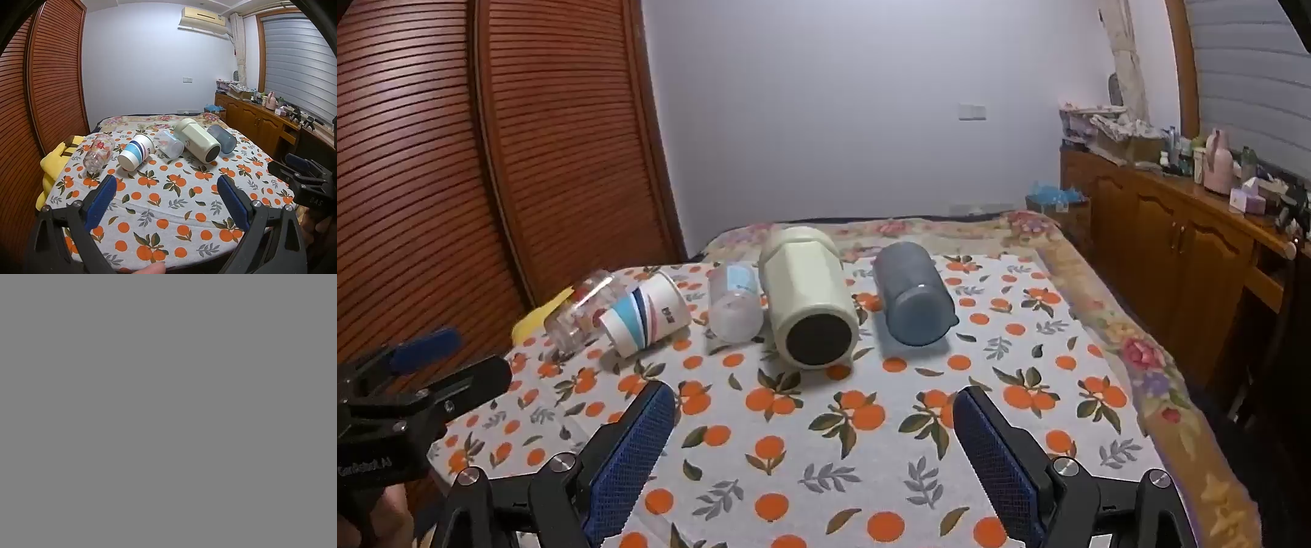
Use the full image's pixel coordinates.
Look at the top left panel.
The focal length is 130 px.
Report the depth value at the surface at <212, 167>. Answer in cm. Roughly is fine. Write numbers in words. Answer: thirty-three centimetres
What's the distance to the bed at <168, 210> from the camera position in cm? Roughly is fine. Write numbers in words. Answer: twenty-one centimetres
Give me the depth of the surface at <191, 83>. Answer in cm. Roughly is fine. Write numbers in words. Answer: two hundred seventeen centimetres
